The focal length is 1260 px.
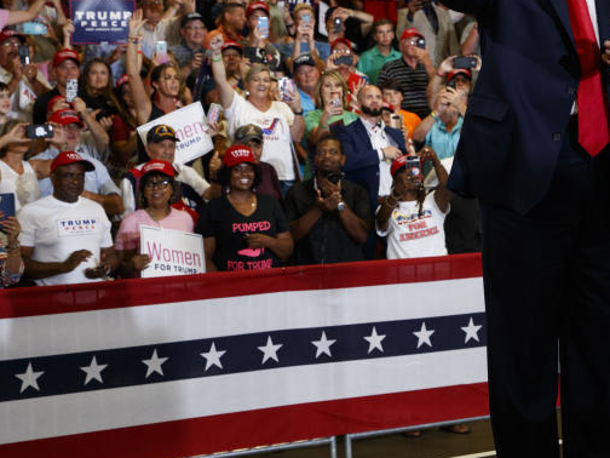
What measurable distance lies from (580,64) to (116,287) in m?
3.32

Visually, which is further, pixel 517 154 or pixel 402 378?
pixel 402 378

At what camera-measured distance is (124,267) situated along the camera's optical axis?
6.92 meters

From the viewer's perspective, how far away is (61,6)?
33.4 ft

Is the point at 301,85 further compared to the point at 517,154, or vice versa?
the point at 301,85

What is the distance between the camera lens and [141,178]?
7158mm

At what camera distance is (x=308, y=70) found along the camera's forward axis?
31.6 feet

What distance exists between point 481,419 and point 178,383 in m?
2.26

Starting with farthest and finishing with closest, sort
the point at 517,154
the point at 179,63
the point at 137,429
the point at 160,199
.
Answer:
the point at 179,63
the point at 160,199
the point at 137,429
the point at 517,154

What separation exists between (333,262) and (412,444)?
1.18 meters

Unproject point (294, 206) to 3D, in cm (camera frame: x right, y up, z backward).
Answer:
(-6, 14, -772)

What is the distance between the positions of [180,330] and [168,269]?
52 cm

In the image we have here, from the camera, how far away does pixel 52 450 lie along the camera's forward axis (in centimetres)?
579

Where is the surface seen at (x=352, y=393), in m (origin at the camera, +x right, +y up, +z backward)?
(0.24, -0.83, -6.41)

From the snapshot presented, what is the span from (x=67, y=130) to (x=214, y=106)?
4.09 feet

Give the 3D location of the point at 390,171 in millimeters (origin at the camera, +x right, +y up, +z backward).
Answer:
(562, 379, -8318)

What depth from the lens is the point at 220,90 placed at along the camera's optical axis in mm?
8700

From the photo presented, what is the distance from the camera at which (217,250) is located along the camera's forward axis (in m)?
7.14

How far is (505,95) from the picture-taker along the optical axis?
303 centimetres

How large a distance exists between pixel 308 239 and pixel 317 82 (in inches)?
93.9

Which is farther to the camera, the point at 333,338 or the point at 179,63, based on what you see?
the point at 179,63

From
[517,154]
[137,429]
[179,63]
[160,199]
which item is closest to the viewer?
[517,154]

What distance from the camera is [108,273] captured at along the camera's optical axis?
678cm
